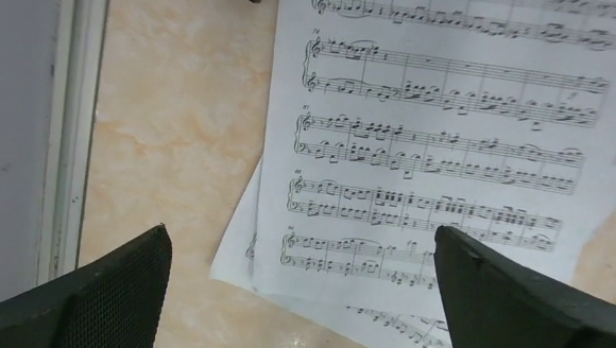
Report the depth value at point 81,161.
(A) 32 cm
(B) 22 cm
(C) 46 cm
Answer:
A
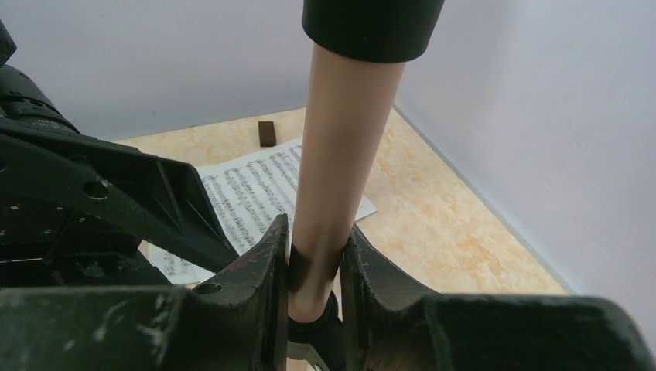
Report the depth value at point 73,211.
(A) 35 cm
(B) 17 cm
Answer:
B
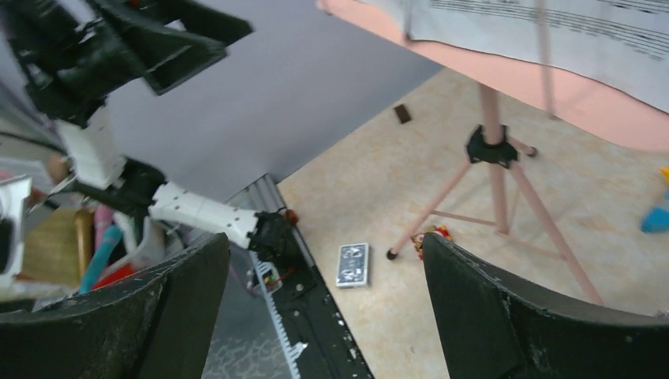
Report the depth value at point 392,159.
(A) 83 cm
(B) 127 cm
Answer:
A
